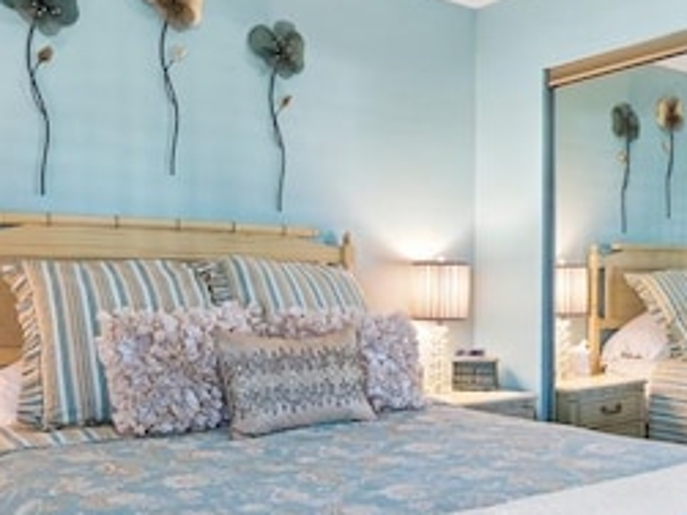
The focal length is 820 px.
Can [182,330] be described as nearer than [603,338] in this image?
Yes

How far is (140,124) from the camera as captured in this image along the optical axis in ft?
10.6

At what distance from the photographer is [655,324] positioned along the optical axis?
321 cm

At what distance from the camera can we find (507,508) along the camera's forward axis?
4.54 feet

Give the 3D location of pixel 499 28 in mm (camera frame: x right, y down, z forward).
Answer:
(799, -1143, 4093)

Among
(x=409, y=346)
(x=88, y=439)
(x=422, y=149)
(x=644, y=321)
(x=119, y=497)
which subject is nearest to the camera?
(x=119, y=497)

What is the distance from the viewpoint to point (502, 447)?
2.08m

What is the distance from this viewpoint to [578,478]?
1.74 metres

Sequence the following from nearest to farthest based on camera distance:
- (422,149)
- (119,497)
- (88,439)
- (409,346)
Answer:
1. (119,497)
2. (88,439)
3. (409,346)
4. (422,149)

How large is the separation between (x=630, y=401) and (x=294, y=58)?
203cm

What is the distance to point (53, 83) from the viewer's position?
305 centimetres

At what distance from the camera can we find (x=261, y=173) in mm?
3492

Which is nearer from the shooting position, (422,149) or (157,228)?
(157,228)

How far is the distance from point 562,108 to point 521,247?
69 cm

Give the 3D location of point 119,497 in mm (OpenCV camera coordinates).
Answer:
(-450, 493, 1713)

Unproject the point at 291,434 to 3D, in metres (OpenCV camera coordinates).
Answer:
(-0.14, 0.50, 2.30)

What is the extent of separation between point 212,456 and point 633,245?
2.10 m

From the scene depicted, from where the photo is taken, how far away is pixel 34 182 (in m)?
3.01

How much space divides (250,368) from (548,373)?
1.88 metres

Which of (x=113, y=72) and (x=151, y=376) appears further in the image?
(x=113, y=72)

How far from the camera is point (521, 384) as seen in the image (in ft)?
12.7

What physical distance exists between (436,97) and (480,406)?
1.57m

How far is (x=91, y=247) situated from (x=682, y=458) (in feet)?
6.89
